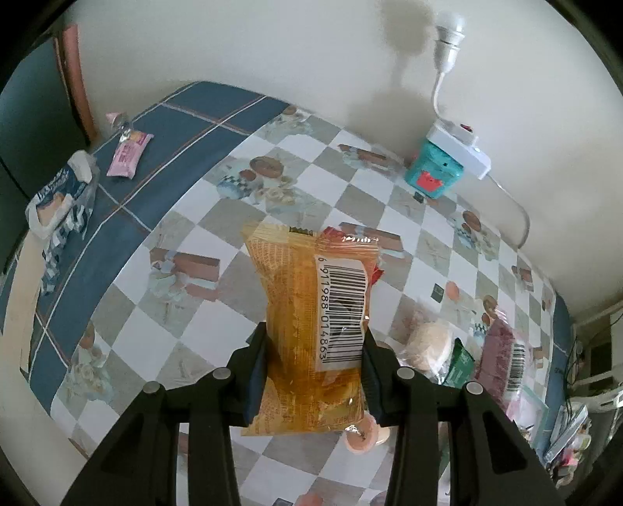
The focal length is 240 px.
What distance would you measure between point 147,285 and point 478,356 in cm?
45.8

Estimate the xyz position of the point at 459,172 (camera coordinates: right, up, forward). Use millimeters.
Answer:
(240, 153, 311)

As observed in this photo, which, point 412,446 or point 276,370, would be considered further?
point 276,370

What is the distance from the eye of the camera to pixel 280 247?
0.108 meters

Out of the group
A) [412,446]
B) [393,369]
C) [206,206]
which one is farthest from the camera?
[206,206]

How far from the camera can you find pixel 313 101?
15.42 inches

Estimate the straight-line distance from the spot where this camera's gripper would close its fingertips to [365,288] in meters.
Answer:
0.044

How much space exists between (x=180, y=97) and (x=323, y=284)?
556 millimetres

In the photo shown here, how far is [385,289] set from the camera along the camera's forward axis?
289mm

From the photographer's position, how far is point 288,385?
91 mm

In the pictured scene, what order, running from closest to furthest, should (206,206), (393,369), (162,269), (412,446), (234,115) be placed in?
(412,446)
(393,369)
(162,269)
(206,206)
(234,115)

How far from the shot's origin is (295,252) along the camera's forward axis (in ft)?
0.346

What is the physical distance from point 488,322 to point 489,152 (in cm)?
29.7

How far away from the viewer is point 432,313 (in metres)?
0.290

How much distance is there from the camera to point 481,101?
0.238m

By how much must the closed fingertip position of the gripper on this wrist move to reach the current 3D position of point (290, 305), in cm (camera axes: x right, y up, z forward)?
(-0.8, 1.9, -3.3)

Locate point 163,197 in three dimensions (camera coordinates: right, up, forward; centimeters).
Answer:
(-20.1, 9.5, 27.2)

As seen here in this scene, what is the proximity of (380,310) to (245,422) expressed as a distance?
0.779 feet

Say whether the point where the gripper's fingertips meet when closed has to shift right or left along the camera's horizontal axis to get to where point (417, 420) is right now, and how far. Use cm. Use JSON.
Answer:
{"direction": "right", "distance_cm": 3.1}

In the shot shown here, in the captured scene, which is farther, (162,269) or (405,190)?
(405,190)

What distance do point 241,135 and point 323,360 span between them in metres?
0.383

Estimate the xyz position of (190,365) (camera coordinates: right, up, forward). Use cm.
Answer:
(-12.3, -10.0, 20.7)

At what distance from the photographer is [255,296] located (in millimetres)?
252

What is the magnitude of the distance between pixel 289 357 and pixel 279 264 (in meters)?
0.040

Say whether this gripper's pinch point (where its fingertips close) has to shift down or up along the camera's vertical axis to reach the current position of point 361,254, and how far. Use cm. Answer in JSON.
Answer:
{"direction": "up", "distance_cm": 4.1}

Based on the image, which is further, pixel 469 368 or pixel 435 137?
pixel 435 137

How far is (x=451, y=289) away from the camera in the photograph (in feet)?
1.027
